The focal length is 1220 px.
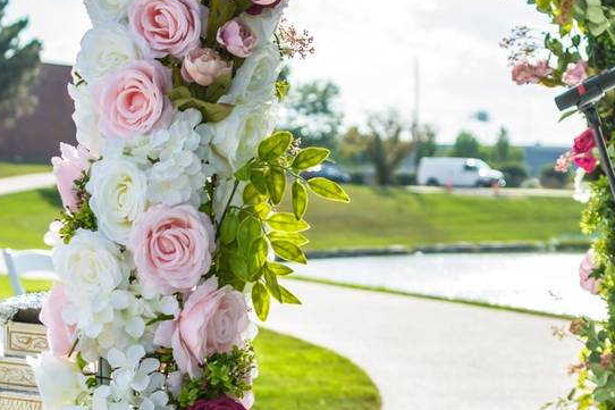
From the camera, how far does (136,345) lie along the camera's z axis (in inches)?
113

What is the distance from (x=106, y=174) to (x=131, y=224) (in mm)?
128

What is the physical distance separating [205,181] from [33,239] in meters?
28.2

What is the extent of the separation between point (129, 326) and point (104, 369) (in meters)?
0.17

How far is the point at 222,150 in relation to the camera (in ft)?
9.54

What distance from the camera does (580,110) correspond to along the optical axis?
335 cm

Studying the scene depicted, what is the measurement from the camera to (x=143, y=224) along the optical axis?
282 cm

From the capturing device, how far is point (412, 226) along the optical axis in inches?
1493

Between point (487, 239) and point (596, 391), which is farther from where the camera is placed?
point (487, 239)

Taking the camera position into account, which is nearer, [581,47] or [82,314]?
[82,314]

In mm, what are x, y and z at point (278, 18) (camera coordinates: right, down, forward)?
(-69, -449, 2984)

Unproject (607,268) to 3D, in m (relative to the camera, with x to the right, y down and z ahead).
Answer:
(1.01, 0.21, 4.05)

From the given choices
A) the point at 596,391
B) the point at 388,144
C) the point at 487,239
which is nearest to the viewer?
the point at 596,391

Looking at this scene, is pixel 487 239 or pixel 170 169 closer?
pixel 170 169

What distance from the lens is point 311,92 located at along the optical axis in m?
70.6

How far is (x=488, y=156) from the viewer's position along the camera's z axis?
72033 mm

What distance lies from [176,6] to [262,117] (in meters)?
0.34

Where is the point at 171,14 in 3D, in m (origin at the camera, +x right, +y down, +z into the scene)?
(-0.31, -0.43, 2.82)

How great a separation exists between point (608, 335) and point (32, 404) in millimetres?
2369

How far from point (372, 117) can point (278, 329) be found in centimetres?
3192

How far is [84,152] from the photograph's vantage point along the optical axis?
304 centimetres

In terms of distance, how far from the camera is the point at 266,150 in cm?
290

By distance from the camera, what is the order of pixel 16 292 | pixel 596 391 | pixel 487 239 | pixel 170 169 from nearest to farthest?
pixel 170 169 < pixel 596 391 < pixel 16 292 < pixel 487 239
